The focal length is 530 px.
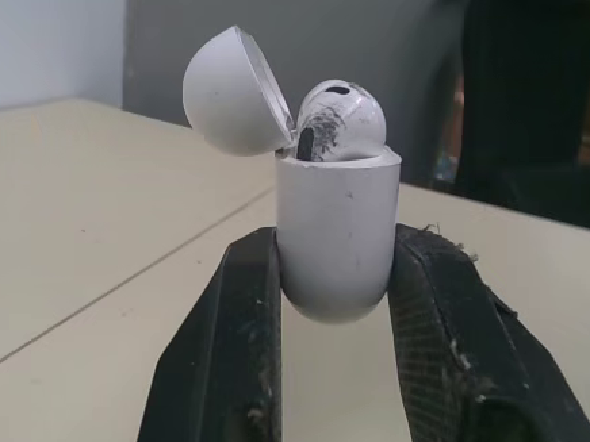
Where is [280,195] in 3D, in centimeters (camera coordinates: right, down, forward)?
(-0.2, -0.4, 8.7)

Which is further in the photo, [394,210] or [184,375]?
[394,210]

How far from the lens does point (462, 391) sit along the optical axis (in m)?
0.061

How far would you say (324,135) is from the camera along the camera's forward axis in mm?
82

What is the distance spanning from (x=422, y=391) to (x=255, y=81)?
49 millimetres

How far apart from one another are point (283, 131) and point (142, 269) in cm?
31.0

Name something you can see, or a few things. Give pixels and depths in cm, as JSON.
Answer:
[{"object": "earbud case", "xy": [334, 234], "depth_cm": 8.2}]

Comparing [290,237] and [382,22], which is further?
[382,22]

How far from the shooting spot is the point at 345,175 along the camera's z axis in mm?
79

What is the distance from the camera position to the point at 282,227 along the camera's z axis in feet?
0.287

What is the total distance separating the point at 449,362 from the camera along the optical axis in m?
0.064

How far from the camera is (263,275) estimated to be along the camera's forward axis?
0.078 metres

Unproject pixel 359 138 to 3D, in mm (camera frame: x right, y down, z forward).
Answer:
(10, -13, 83)

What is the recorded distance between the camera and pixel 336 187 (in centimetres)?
7.9

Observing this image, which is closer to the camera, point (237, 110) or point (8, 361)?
point (237, 110)

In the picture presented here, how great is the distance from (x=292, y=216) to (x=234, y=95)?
0.068 feet

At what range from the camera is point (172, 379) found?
0.064 m

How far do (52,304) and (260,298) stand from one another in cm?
28.8
